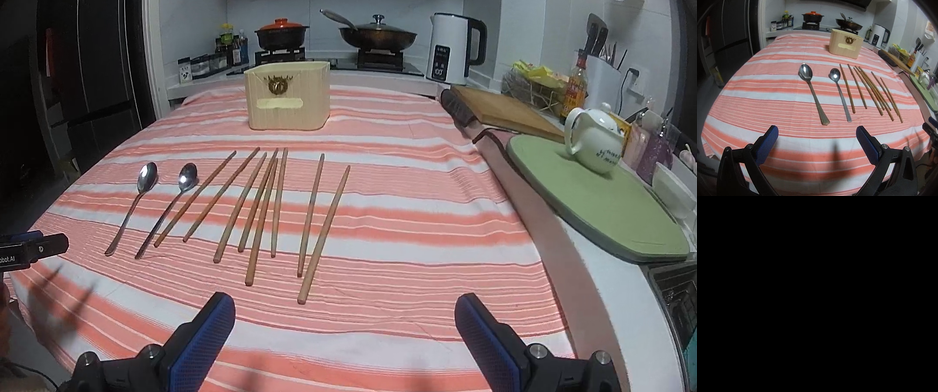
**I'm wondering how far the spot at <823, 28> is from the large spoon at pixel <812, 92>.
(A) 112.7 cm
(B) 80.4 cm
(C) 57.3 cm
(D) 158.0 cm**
A

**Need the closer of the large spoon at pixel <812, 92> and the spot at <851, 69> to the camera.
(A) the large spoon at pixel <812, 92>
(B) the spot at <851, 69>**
A

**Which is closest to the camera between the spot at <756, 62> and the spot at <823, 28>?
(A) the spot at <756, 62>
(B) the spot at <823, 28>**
A

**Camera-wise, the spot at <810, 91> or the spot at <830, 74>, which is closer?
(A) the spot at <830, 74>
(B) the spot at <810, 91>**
B

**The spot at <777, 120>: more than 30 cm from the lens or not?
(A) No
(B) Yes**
A

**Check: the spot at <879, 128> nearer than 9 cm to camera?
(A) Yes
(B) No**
B

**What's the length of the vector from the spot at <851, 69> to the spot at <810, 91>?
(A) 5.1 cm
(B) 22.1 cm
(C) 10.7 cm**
B

